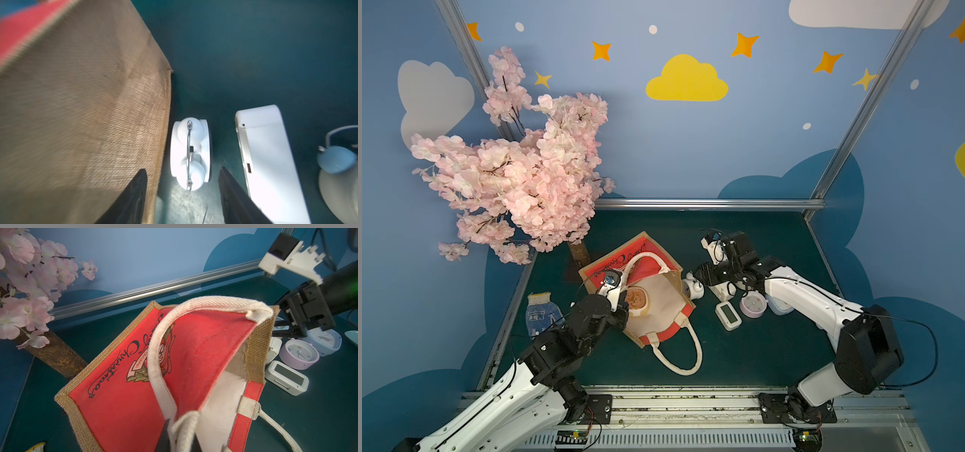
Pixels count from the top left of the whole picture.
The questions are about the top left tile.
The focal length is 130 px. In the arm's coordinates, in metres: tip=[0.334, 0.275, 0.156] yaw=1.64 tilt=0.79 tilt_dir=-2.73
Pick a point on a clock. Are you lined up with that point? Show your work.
Clock: at (190, 153)
Going straight down, the gripper lands at: (190, 171)
Gap right in the picture ≈ -0.001 m
Gap up in the picture ≈ 0.017 m
Picture right, in the arm's axes = (cos(yaw), sin(yaw)) = (cos(1.64), sin(1.64)) = (-0.069, 0.998)
Picture up, in the arm's axes = (-sin(yaw), cos(yaw)) = (-0.998, -0.069)
Move = gap right × picture right + gap up × picture up = -0.001 × (-0.069, 0.998) + 0.017 × (-0.998, -0.069) = (-0.017, -0.002) m
Goal = tip + move = (0.334, 0.275) + (-0.017, -0.002) = (0.317, 0.273) m
Length of the move = √((-0.017)² + (-0.002)²) = 0.017 m
Lined up (within 0.02 m)? 0.017 < 0.02, so yes
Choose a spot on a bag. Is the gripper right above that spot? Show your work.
Bag: at (77, 97)
Going straight down, the gripper lands at: (190, 171)
Gap right in the picture ≈ -0.074 m
Gap up in the picture ≈ 0.059 m
Picture right, in the arm's axes = (cos(yaw), sin(yaw)) = (cos(1.64), sin(1.64)) = (-0.069, 0.998)
Picture up, in the arm's axes = (-sin(yaw), cos(yaw)) = (-0.998, -0.069)
Move = gap right × picture right + gap up × picture up = -0.074 × (-0.069, 0.998) + 0.059 × (-0.998, -0.069) = (-0.054, -0.078) m
Goal = tip + move = (0.334, 0.275) + (-0.054, -0.078) = (0.280, 0.197) m
Length of the move = √((-0.054)² + (-0.078)²) = 0.095 m
Lined up (within 0.02 m)? 0.095 ≥ 0.02, so no
